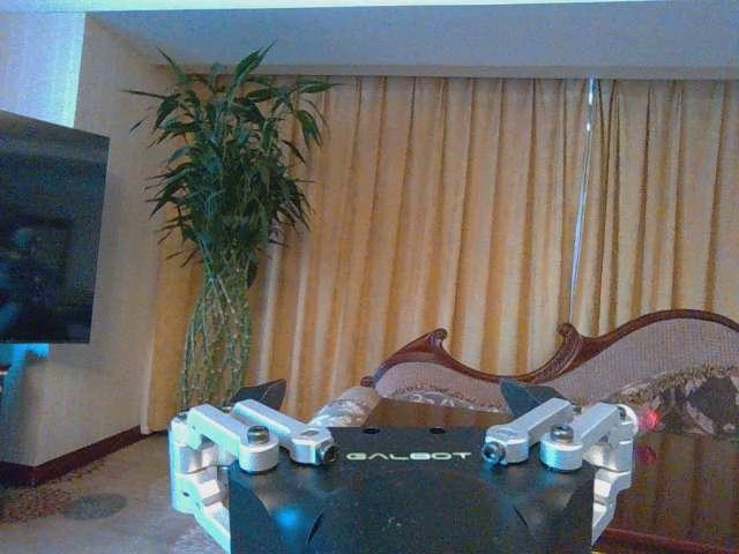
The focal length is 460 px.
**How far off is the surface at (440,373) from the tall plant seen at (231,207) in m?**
1.20 meters.

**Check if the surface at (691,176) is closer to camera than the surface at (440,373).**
No.

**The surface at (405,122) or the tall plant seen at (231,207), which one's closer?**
The tall plant seen at (231,207).

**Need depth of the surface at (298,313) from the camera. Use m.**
2.71 meters.

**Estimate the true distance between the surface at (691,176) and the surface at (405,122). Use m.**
1.61 meters.

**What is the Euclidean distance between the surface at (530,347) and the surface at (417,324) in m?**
0.64 meters.

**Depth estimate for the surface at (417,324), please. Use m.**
2.62 meters.

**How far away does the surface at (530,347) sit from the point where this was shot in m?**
2.53 meters.

